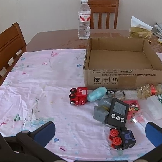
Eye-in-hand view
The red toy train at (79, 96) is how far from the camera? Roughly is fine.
Roughly 0.37 m.
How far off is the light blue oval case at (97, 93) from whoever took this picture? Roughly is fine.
Close to 0.36 m.
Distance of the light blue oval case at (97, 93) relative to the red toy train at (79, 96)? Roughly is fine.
About 0.05 m, straight-line.
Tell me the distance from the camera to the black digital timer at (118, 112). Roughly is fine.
Around 0.32 m.
